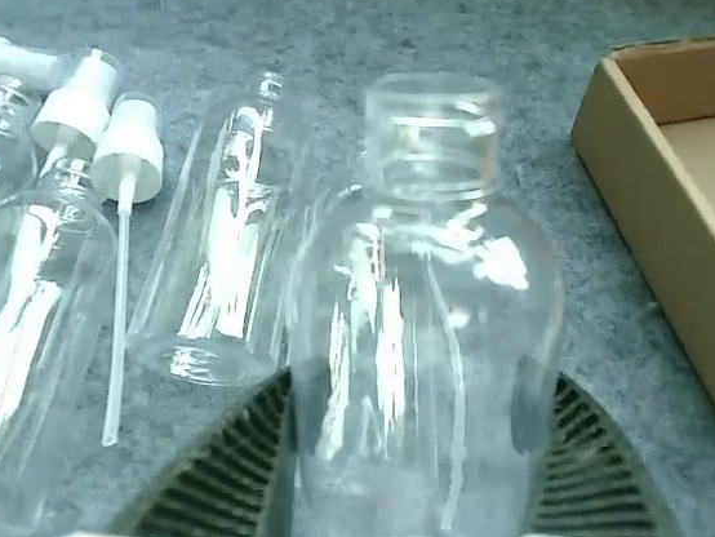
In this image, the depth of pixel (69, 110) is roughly 216mm.
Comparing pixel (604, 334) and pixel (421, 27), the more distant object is pixel (421, 27).
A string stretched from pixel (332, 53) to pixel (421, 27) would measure 47mm.
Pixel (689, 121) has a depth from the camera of 245mm.
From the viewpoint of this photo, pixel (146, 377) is 184mm away.
